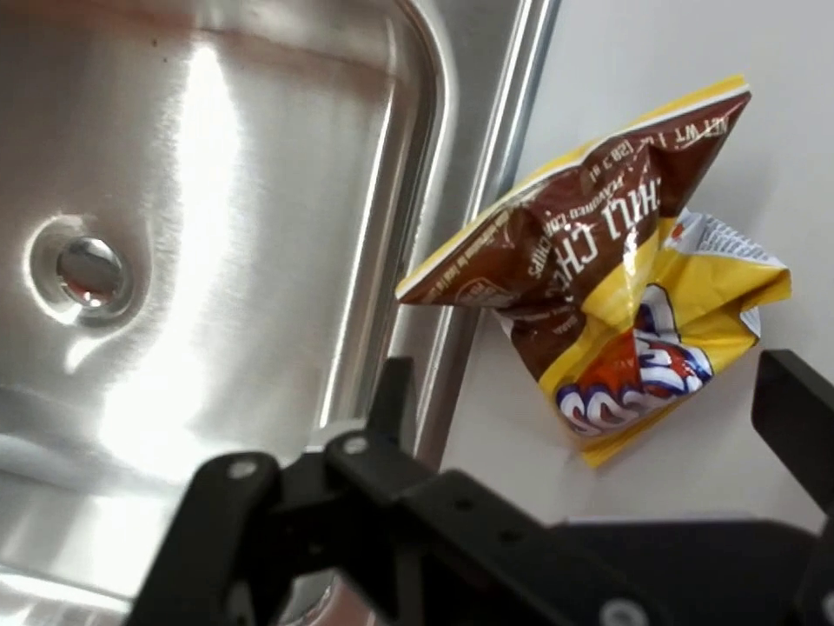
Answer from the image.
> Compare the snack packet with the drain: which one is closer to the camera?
The snack packet.
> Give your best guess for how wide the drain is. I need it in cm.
Around 4.4 cm.
